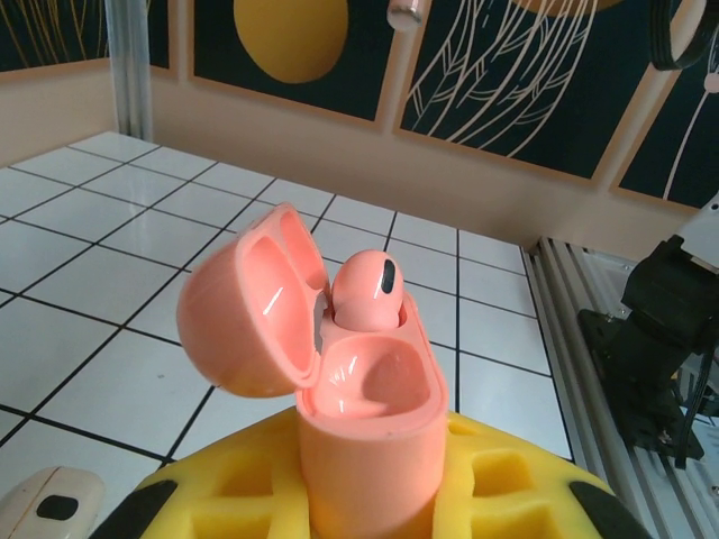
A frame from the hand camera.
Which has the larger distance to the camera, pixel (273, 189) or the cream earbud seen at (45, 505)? pixel (273, 189)
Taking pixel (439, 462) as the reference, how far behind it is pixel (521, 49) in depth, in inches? 21.9
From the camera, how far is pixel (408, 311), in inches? 3.5
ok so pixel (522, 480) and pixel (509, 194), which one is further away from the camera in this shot pixel (509, 194)
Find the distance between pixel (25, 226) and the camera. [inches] 18.7
